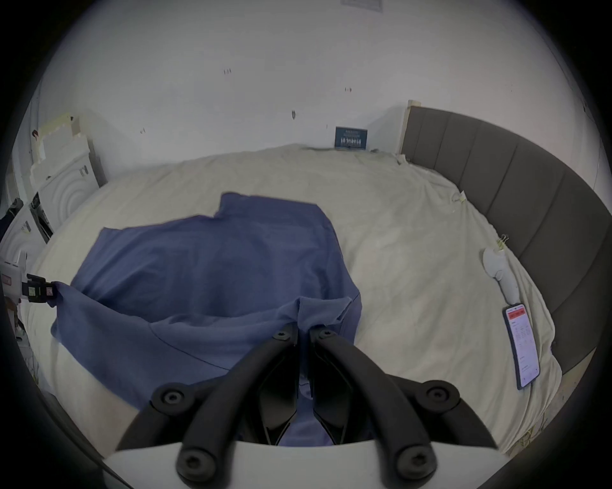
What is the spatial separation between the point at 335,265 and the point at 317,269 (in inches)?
1.04

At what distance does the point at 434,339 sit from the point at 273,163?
670 millimetres

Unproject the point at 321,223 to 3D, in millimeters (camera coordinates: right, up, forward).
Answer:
(27, 39, 320)

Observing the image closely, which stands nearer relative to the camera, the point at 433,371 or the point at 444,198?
the point at 433,371

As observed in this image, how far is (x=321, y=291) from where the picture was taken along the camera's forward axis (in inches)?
8.95

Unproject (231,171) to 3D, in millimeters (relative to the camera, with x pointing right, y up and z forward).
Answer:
(-264, 259, 567)

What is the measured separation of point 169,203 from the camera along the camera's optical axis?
0.406 metres

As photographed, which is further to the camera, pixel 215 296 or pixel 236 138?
pixel 236 138

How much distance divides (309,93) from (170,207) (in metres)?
0.821

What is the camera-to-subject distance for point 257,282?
240 mm

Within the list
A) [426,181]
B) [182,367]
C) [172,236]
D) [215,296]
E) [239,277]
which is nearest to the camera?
[182,367]

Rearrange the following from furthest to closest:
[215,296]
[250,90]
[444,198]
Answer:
[250,90] > [444,198] > [215,296]

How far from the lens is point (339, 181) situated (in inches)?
18.78

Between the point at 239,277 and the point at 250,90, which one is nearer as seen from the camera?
the point at 239,277

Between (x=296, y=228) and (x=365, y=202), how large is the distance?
0.185 metres

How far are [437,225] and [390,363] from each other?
315 millimetres

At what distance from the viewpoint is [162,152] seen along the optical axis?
0.806m

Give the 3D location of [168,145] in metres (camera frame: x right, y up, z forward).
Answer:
(-0.845, 0.612, 0.788)

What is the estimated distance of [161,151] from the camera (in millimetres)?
799

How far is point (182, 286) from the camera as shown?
0.225 m

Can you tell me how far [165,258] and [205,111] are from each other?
919 mm

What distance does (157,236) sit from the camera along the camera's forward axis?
0.299m

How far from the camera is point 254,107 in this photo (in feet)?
2.394
